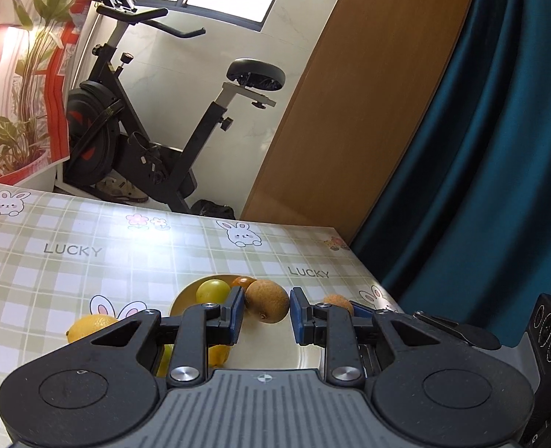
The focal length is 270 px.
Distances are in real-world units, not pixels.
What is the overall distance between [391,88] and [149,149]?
718 mm

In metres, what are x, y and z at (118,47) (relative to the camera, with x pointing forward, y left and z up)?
(0.867, 0.674, 0.776)

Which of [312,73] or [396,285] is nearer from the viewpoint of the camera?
[312,73]

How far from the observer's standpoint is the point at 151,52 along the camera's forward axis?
3.406 ft

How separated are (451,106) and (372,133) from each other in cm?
22.2

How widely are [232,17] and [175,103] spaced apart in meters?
0.53

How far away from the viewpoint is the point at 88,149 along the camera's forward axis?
960 mm

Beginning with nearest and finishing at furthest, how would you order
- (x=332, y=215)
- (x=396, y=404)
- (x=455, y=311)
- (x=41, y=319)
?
1. (x=396, y=404)
2. (x=41, y=319)
3. (x=455, y=311)
4. (x=332, y=215)

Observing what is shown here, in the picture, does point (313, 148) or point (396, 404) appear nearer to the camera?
point (396, 404)

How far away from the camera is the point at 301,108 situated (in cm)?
59.2

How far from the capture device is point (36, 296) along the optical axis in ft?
0.73

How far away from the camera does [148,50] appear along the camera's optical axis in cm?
103.1

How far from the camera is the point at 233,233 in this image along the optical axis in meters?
0.51

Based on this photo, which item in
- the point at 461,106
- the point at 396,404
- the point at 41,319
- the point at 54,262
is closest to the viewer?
the point at 396,404

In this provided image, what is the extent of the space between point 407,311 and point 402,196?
281mm

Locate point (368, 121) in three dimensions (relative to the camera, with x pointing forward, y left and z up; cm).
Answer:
(59.2, -22.0, 24.1)

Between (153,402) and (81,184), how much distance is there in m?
1.33

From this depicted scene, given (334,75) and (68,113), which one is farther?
(68,113)

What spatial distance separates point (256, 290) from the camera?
14.5cm

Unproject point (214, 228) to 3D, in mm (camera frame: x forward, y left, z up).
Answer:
(503, 114, -9)

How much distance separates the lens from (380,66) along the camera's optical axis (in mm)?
525

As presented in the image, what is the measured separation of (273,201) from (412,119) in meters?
0.42

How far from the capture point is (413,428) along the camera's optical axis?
0.126ft
